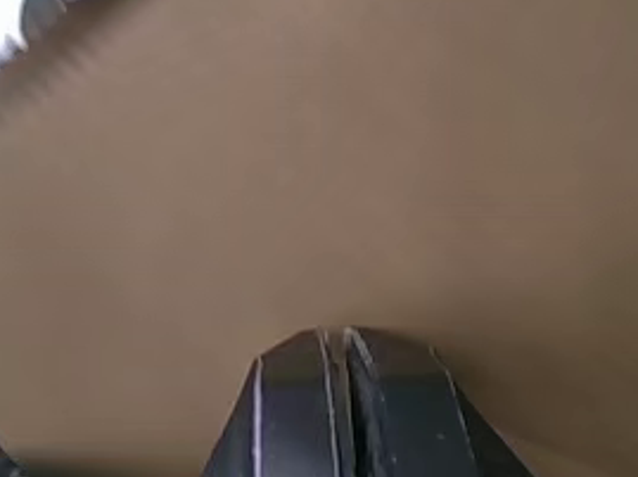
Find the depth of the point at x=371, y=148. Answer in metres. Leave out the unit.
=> 0.087
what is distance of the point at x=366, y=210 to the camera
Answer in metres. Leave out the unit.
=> 0.091
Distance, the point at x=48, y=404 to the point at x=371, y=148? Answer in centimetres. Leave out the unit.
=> 6.2
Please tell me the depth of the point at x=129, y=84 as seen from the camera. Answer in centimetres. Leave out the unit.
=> 9.1
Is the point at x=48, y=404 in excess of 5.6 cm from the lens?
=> Yes.
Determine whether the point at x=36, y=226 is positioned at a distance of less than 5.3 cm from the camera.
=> No.
